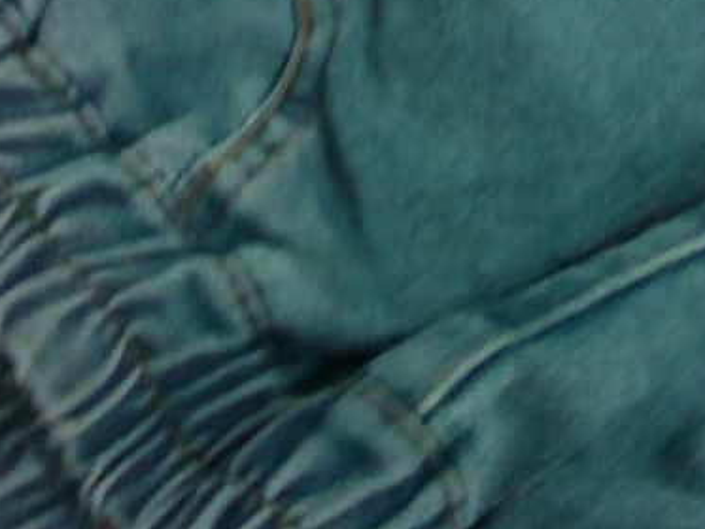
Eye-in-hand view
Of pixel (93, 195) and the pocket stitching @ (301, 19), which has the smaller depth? pixel (93, 195)
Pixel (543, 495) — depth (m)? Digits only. 0.221
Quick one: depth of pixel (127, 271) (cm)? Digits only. 19.9
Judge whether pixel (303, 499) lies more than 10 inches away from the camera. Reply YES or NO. NO.
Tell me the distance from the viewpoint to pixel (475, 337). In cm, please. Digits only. 22.0
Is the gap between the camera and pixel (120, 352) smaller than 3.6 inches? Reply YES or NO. NO.
